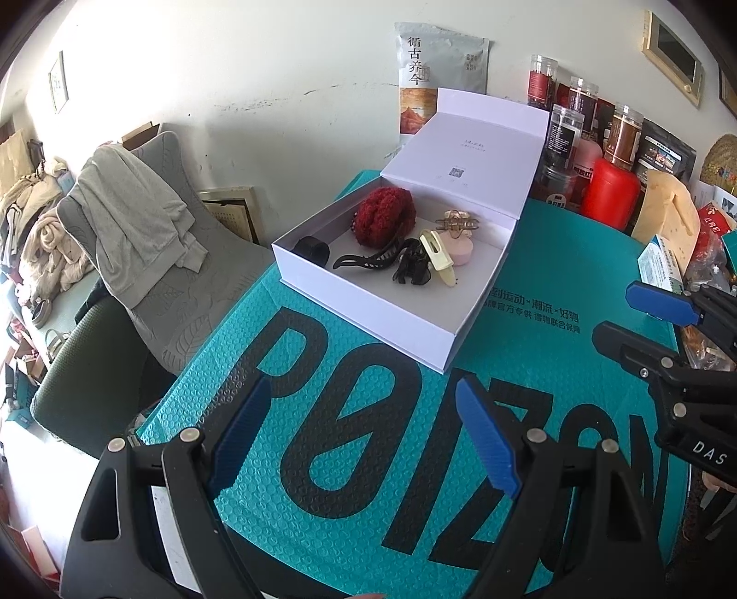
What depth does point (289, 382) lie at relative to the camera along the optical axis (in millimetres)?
255

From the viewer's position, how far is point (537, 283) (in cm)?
32.7

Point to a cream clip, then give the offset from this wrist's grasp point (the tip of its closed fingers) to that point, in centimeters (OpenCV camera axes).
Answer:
(437,255), offset (8.6, -8.4, 19.3)

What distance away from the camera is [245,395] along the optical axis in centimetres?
9.1

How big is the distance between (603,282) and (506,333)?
223 mm

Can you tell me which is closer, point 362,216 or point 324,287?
point 324,287

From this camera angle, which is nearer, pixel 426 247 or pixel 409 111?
pixel 426 247

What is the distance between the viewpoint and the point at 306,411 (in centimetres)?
23.5

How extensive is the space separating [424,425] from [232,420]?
186 millimetres

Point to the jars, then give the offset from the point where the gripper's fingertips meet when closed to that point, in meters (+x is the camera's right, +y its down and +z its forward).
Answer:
(566,138), offset (0.335, -0.298, 0.195)

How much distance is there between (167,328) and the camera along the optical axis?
61.2cm

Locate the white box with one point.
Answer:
[368, 317]

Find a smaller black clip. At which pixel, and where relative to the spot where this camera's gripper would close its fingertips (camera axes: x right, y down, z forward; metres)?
(412, 270), offset (0.056, -0.067, 0.199)

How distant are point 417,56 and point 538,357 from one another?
1.920 ft

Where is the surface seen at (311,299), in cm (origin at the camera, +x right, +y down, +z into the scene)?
(-6.1, 0.2, 32.6)

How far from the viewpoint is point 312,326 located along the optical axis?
30.2cm

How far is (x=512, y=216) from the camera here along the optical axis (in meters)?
0.332

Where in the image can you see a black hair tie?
(312, 249)

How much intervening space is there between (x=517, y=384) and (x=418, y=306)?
0.449 ft

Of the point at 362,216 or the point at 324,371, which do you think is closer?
the point at 324,371

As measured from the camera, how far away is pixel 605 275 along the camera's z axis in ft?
1.071

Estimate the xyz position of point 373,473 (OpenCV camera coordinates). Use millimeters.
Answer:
(8, 140, 196)

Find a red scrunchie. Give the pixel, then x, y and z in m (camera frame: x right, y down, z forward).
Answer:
(384,216), at (0.025, -0.100, 0.340)
